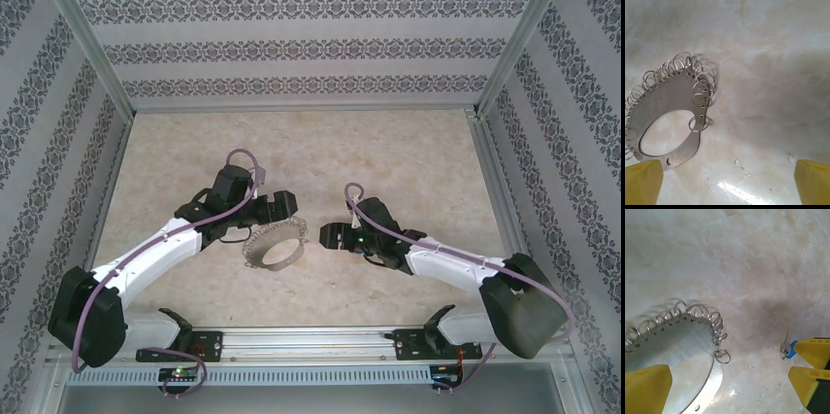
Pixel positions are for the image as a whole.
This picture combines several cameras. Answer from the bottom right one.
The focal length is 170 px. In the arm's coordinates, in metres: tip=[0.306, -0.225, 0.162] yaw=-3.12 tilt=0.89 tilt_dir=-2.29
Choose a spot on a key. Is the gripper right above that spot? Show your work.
Key: pixel (786, 347)
Spot straight below the gripper: (677, 354)
Offset right in the picture ≈ 0.197 m
Offset up in the picture ≈ 0.002 m
Picture right, in the arm's axes = (cos(yaw), sin(yaw)) = (cos(-3.12), sin(-3.12)) = (-1.000, -0.022)
Picture up, in the arm's axes = (-sin(yaw), cos(yaw)) = (0.022, -1.000)
Move = offset right * picture right + offset up * picture up = 0.197 * (-1.000, -0.022) + 0.002 * (0.022, -1.000) = (-0.197, -0.006) m
Goal = tip + move = (0.306, -0.225) + (-0.197, -0.006) = (0.109, -0.231) m
Length of the move = sqrt((-0.197)^2 + (-0.006)^2) = 0.197 m
Lined up (within 0.02 m)? 0.197 >= 0.02, so no
